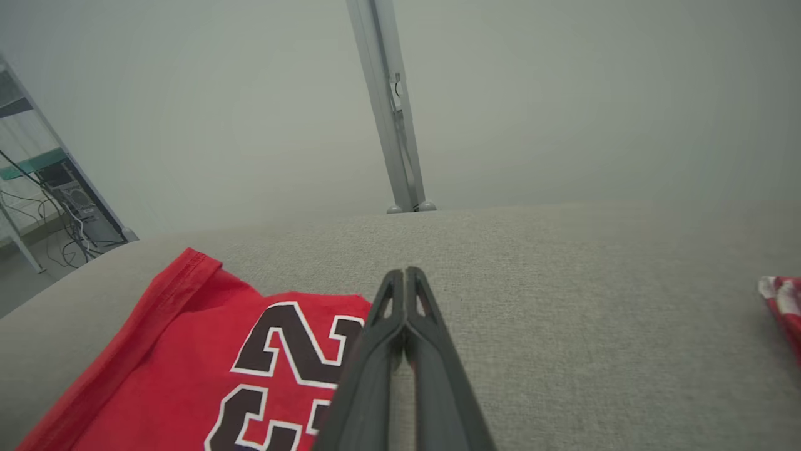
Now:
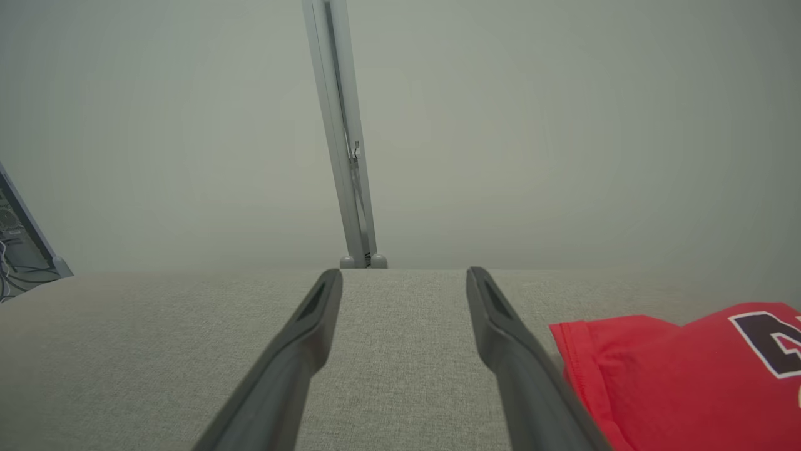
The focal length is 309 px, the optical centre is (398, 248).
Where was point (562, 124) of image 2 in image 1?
[645, 28]
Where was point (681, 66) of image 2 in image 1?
out of view
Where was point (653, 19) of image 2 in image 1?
out of view
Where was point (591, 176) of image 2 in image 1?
[680, 91]
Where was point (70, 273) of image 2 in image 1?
[136, 238]
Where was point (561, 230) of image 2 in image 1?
[639, 161]
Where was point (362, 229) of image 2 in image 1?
[409, 183]
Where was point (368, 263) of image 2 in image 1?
[416, 210]
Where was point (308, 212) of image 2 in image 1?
[351, 163]
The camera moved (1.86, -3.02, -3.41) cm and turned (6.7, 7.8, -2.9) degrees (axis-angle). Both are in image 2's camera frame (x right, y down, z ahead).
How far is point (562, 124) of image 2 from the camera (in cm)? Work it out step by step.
Match in image 1: (645, 28)
Lens distortion: too large to triangulate
Depth ≈ 55.5 cm
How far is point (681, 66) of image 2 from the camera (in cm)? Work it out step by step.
Match in image 1: out of view, so can't triangulate
Depth ≈ 48.0 cm
